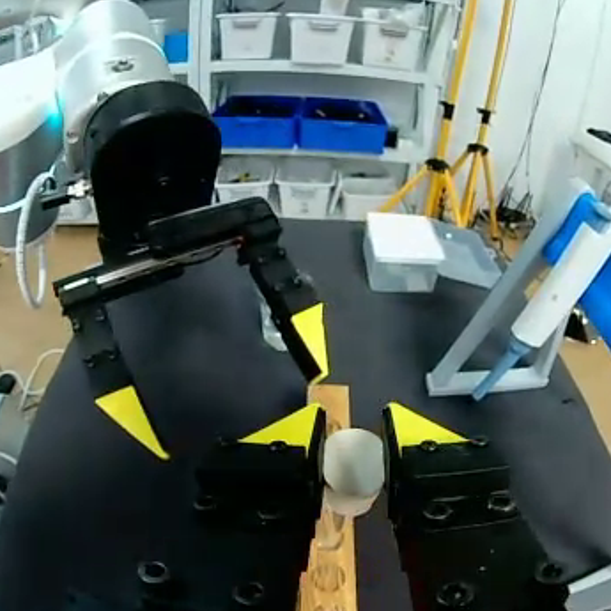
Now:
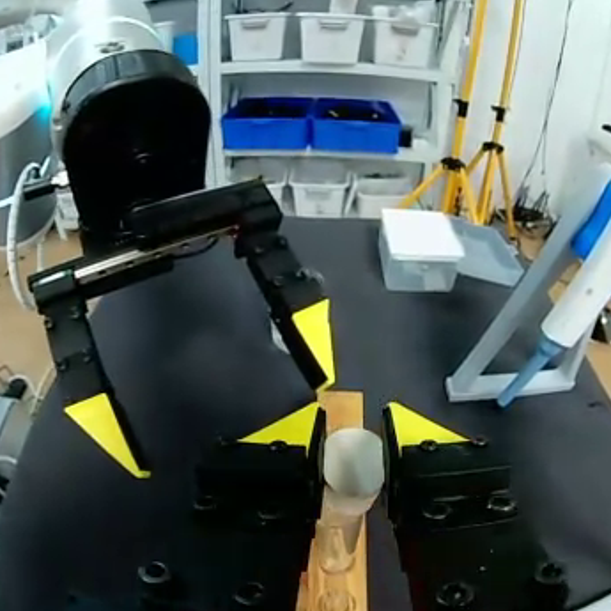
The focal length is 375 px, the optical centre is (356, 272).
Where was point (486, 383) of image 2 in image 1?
[462, 379]
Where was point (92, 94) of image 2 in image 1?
[120, 125]
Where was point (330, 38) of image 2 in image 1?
[319, 38]
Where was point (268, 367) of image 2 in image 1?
[263, 366]
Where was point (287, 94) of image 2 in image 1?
[276, 93]
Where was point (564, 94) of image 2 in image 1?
[550, 98]
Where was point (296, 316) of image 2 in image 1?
[295, 318]
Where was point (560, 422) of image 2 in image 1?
[534, 417]
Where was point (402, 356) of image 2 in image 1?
[385, 353]
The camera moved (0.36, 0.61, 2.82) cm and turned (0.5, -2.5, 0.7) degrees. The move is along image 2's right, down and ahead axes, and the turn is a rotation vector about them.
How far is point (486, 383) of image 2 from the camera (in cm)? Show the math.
Same point in image 1: (462, 379)
Lens distortion: too large to triangulate
Estimated depth ≈ 38.5 cm
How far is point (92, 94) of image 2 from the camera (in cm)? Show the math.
Same point in image 1: (120, 125)
Lens distortion: too large to triangulate
Estimated depth ≈ 9.8 cm
